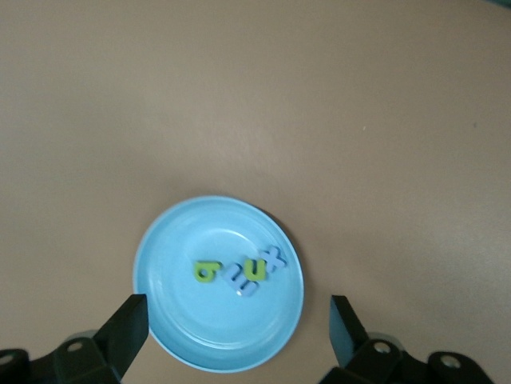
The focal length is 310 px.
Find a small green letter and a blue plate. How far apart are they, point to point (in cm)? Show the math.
Small green letter: pixel (204, 270), depth ≈ 36.8 cm
Blue plate: pixel (217, 330), depth ≈ 36.8 cm
Gap across the image ≈ 7.4 cm
Depth gap = 36.8 − 36.8 = 0.0 cm
Straight-line distance = √(gap across the image² + depth gap²) = √(7.4² + 0.0²) = 7.4 cm
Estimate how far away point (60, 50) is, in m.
0.409
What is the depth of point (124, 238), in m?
0.395
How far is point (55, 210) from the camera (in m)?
0.413
